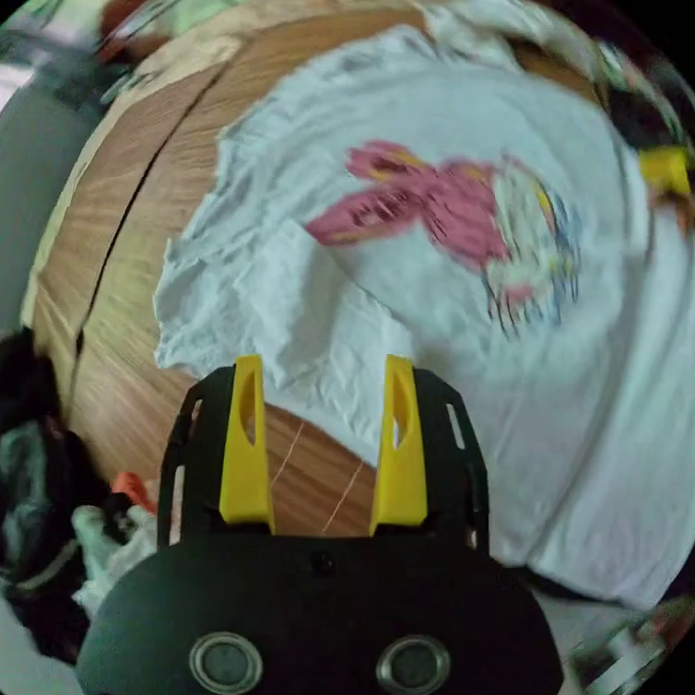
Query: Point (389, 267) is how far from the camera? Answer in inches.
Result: Roughly 10.4 inches
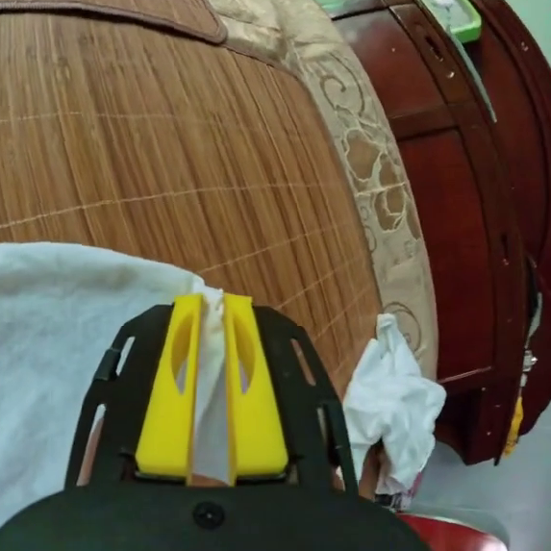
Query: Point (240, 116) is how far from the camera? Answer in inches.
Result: Roughly 12.0 inches
